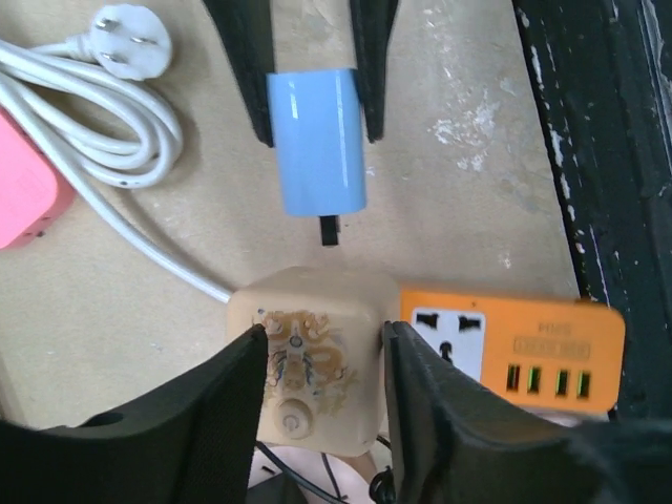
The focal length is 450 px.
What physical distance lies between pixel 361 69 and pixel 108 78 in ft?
0.514

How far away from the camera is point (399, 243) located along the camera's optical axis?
248 millimetres

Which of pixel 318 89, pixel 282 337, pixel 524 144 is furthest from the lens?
pixel 524 144

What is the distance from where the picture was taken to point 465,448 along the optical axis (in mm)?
66

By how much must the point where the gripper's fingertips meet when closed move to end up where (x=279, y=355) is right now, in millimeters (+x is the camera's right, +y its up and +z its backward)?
(-19, -11, -11)

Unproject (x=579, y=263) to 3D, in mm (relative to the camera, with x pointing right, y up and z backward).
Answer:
(136, -6, -245)

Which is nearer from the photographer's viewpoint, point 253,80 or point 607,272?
point 253,80

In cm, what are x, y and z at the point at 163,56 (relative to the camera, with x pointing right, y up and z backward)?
(-8.3, 9.5, -22.2)

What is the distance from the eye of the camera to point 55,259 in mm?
252

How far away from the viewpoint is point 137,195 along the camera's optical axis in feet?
0.814

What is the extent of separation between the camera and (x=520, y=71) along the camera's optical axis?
9.40 inches

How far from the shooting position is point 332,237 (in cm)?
16.0

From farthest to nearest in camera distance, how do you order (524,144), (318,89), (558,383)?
1. (524,144)
2. (558,383)
3. (318,89)

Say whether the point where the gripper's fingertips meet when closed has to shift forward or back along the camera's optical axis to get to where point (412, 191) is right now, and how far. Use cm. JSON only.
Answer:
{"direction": "forward", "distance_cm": 9.7}

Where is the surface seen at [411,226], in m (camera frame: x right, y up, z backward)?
(0.042, 0.014, -0.247)

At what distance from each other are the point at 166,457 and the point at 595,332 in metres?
0.213

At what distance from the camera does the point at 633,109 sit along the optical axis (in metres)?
0.235

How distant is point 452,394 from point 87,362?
0.236 metres

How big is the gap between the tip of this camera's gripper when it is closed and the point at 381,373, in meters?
0.025

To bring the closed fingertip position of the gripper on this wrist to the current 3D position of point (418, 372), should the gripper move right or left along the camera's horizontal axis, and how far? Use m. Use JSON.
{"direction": "right", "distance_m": 0.020}

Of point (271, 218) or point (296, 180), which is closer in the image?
point (296, 180)

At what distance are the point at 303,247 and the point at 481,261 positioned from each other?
9.9 centimetres

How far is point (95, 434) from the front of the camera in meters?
0.066

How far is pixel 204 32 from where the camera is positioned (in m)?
0.239

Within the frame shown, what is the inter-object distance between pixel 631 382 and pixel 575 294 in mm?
62

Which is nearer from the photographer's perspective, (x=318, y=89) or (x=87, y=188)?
(x=318, y=89)

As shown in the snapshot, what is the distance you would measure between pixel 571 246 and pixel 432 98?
0.371 feet
